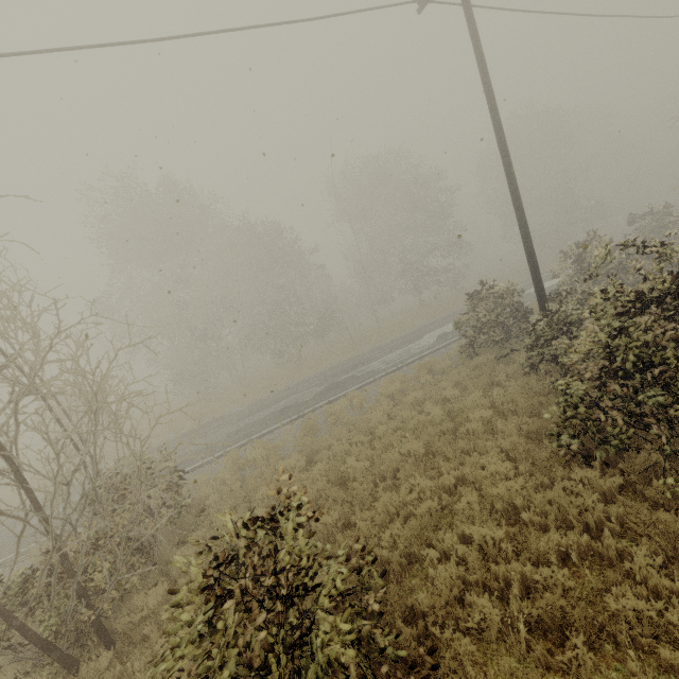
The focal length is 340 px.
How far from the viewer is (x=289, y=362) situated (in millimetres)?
30578

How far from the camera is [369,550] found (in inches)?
171

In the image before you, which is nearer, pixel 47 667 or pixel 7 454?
pixel 7 454

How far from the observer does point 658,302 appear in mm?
5188

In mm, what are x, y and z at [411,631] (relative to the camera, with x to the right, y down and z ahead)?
(962, 3925, 4559)

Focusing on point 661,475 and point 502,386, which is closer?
point 661,475

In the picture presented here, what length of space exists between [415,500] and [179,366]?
2117 cm

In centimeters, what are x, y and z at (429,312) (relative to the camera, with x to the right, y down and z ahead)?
(800, -241, 3030)

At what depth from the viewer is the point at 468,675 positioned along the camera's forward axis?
3.91 metres

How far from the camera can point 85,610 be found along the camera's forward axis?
604cm

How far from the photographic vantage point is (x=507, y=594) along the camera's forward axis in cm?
479

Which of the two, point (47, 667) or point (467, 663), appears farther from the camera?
point (47, 667)

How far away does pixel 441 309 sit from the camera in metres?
30.7

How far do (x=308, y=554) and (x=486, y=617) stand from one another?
2.61 metres

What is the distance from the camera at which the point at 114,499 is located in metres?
7.93

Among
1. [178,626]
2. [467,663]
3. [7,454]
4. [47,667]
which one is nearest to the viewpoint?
[178,626]

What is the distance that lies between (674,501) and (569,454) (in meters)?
1.43

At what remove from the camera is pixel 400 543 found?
19.6ft

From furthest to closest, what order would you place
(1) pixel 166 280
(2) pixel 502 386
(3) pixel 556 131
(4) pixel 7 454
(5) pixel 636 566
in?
1. (3) pixel 556 131
2. (1) pixel 166 280
3. (2) pixel 502 386
4. (4) pixel 7 454
5. (5) pixel 636 566

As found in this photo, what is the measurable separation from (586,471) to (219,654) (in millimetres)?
6598

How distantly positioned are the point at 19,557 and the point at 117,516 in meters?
7.58
